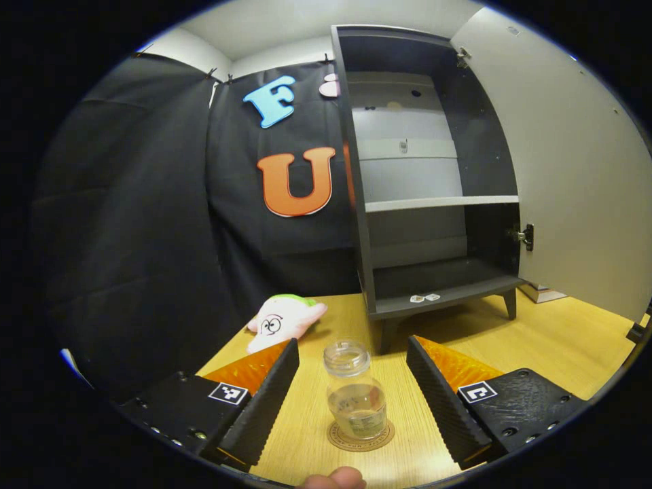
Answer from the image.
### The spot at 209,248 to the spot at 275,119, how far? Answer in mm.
635 mm.

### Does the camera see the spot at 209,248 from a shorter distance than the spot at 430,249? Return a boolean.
False

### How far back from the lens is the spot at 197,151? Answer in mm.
689 mm.

